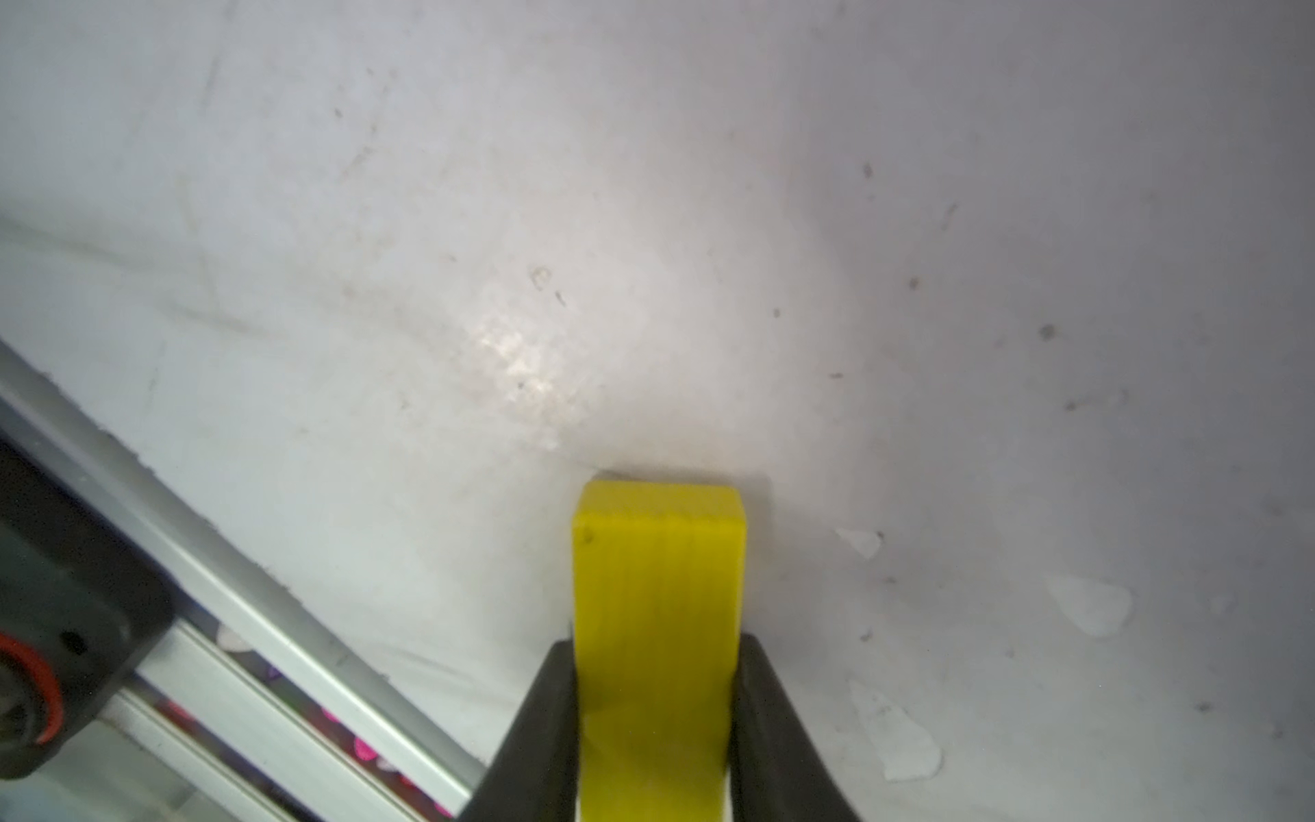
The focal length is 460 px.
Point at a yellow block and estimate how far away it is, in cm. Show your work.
Location: (659, 538)
Edges: (575, 651), (737, 651)
Size in the image = 737 - 575 = 162 px
Physical size ~ 2.8 cm
Distance = focal length * physical size / size in the image = 460 * 2.8 / 162 = 8.0 cm
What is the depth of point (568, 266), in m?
0.08
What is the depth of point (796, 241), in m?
0.08
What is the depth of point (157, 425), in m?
0.09
